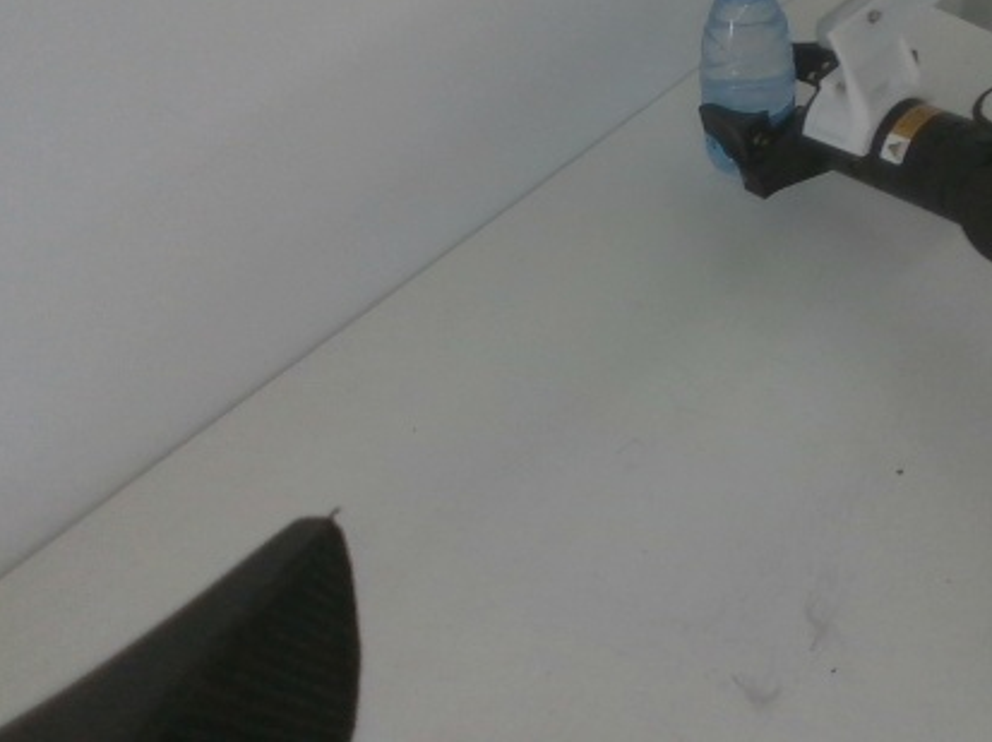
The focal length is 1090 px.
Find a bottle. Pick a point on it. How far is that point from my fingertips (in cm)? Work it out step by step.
Where the fingertips would meet: pixel (684, 593), depth ≈ 11.9 cm
Bottle: pixel (748, 46), depth ≈ 68.1 cm
Ahead = object depth - fingertip depth = 68.1 - 11.9 = 56.2 cm
Right of the fingertips ≈ 5.9 cm
Down from the fingertips ≈ -19.6 cm
Straight-line distance = sqrt(ahead^2 + right^2 + down^2) = sqrt(56.2^2 + 5.9^2 + (-19.6)^2) = 59.8 cm
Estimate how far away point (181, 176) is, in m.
0.598
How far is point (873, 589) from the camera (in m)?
0.580
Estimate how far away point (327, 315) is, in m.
0.734
